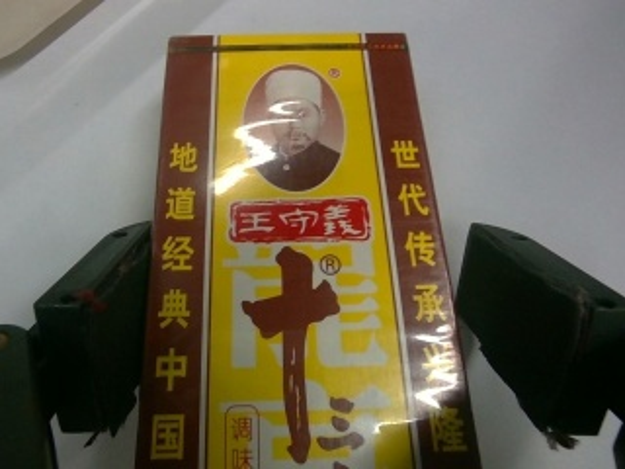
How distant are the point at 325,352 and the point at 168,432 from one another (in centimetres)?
3.0

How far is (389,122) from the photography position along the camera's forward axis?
96 mm

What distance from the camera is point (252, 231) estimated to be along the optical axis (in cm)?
8.4

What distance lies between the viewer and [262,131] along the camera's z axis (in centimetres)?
9.2

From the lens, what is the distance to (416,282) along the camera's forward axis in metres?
0.083

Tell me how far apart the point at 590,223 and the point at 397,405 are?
0.082m

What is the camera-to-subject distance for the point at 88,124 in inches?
4.59

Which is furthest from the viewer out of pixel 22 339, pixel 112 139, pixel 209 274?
pixel 112 139

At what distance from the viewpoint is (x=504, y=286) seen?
0.079 m

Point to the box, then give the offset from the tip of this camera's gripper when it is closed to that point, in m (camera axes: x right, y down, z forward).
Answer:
(303,264), offset (-0.001, -0.002, -0.032)

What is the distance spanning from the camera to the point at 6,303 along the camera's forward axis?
9.7 cm

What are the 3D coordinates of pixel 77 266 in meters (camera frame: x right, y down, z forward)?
(-0.038, 0.005, 0.066)

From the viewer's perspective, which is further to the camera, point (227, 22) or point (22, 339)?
point (227, 22)

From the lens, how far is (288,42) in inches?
4.02

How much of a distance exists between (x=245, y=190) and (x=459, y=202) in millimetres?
62

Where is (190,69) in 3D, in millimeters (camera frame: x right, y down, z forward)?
(-29, -39, 97)

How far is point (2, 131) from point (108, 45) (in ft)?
0.135

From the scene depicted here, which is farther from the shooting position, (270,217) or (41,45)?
(41,45)
